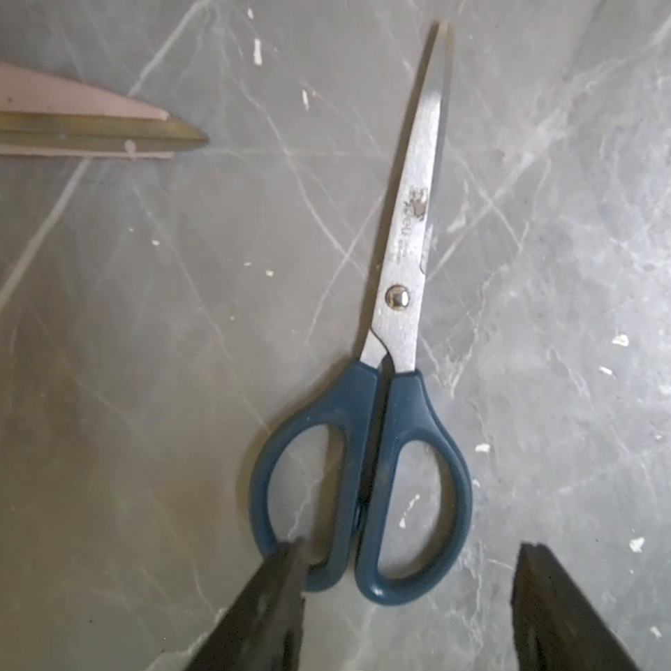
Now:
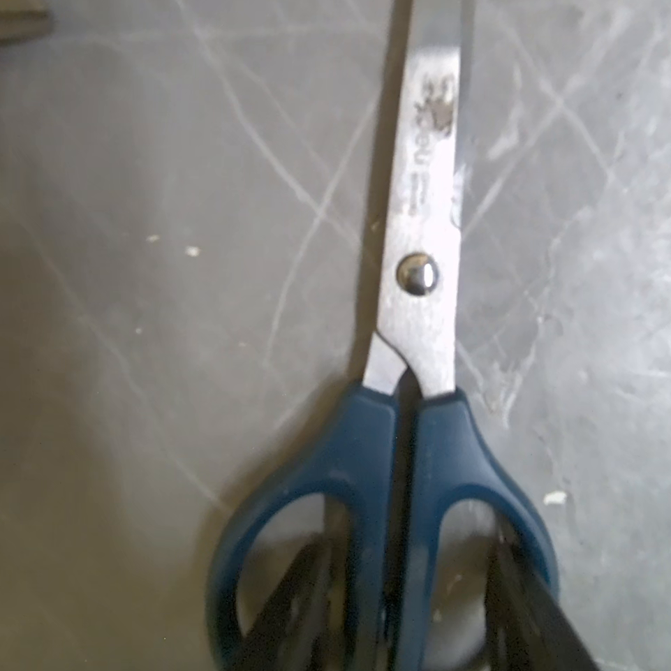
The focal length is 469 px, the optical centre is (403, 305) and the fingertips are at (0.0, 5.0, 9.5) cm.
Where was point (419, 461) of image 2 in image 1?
[389, 410]
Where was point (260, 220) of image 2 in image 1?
[310, 258]
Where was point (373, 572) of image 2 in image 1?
[354, 481]
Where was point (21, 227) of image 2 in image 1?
[173, 251]
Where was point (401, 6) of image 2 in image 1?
[402, 144]
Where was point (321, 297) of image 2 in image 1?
[342, 306]
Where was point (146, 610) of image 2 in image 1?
[214, 498]
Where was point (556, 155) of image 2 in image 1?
[488, 233]
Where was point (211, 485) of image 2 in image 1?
[263, 416]
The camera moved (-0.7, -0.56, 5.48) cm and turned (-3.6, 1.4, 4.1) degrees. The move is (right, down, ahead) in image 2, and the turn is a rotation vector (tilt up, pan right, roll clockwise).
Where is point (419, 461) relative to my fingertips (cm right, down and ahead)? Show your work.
Same point in image 1: (389, 410)
Lens distortion: small
With the camera's turn undone = (389, 410) rotated by (3.6, -1.4, -4.1) degrees = (384, 381)
Disparity in y = 381 - 461 = -80 px
Pixels from centre = 381 - 305 = 76 px
Depth = (focal length * move down - pixels from centre * move ahead) / disparity = (469 * (-0.56) - 76 * 5.48) / (-80) = (-262.64 - 416.48) / (-80) = -679.12 / (-80) = 8.5 cm
Right of the camera: about 0.3 cm
Down from the camera: about 2.6 cm
Offset = (right, down, depth) - fingertips = (0.3, 2.6, 8.5) - (0.0, 5.0, 9.5) = (0.3, -2.4, -1.0) cm
Would the fingertips close on that exact spot? no
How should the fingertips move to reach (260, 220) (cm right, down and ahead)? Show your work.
Same point in image 1: (310, 258)
Lens distortion: small
With the camera's turn undone = (310, 258) rotated by (3.6, -1.4, -4.1) degrees = (293, 235)
Disparity in x = 293 - 260 = 33 px
Pixels from centre = 293 - 403 = -110 px
Depth = (focal length * move right - pixels from centre * move ahead) / disparity = (469 * (-0.7) - (-110) * 5.48) / 33 = (-328.3 - (-602.8)) / 33 = 274.5 / 33 = 8.3 cm
Right of the camera = (x - centre x) * depth / focal length = (260 - 403) * 8.3 / 469 = -2.5 cm
Down from the camera = (y - centre y) * depth / focal length = (220 - 305) * 8.3 / 469 = -1.5 cm
Offset = (right, down, depth) - fingertips = (-2.5, -1.5, 8.3) - (0.0, 5.0, 9.5) = (-2.5, -6.5, -1.2) cm
Would the fingertips close on that exact spot? no
